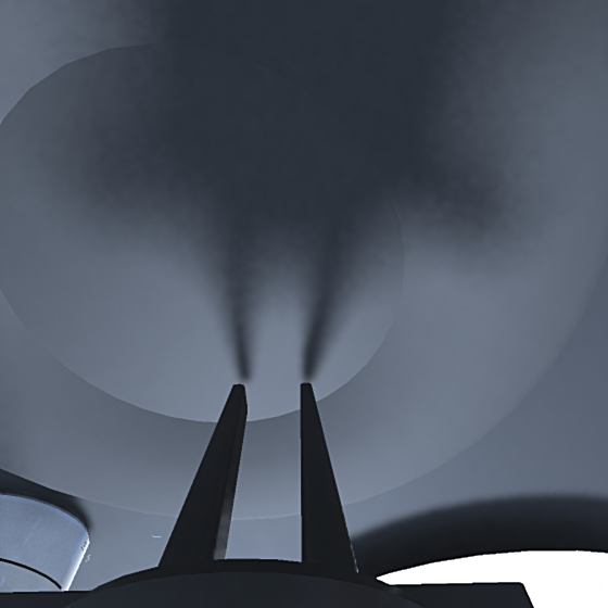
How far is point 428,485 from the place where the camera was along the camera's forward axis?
6.68 inches

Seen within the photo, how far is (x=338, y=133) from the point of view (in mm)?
84

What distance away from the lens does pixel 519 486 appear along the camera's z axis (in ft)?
0.560

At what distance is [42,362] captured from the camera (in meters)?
0.119

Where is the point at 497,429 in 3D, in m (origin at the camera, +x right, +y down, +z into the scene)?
(0.080, 0.052, 0.148)

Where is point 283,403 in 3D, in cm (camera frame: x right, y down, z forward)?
(-0.7, 3.7, 13.3)

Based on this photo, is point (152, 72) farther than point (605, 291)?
No

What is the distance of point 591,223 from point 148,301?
117mm

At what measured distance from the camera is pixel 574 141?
0.241 ft

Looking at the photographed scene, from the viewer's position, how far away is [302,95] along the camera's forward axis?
79mm

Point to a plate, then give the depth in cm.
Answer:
(288, 232), 9.7 cm

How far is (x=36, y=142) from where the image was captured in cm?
8.4

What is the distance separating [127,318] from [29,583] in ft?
0.428

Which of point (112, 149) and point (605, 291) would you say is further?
point (605, 291)

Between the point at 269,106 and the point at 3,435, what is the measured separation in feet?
0.457

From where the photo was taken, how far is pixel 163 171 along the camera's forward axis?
0.288 feet

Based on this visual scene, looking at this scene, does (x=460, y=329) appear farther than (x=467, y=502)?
No

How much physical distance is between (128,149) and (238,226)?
0.101ft
